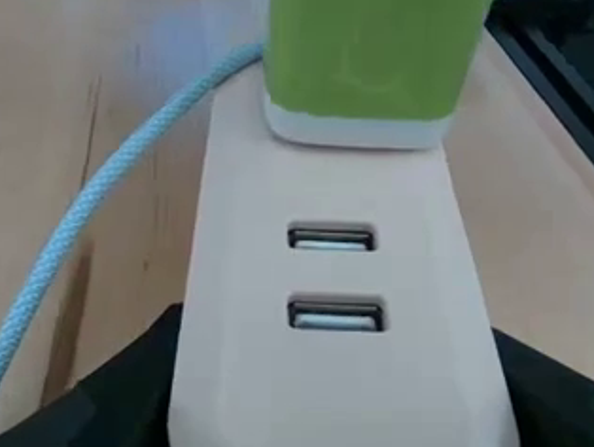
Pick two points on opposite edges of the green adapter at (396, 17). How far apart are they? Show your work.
Physical span ≈ 3.3 cm
Edges: (269, 12), (482, 22)
Apparent span = √((482 − 269)² + (22 − 12)²) = 213 px
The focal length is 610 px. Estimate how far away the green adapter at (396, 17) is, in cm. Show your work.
Distance = focal length × physical span ÷ apparent span = 610 × 3.3 ÷ 213 = 9.5 cm
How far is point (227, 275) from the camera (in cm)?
8.7
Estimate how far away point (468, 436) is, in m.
0.071
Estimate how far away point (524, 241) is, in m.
0.184
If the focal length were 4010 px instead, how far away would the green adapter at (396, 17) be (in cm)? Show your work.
Distance = focal length × physical span ÷ apparent span = 4010 × 3.3 ÷ 213 = 62.1 cm
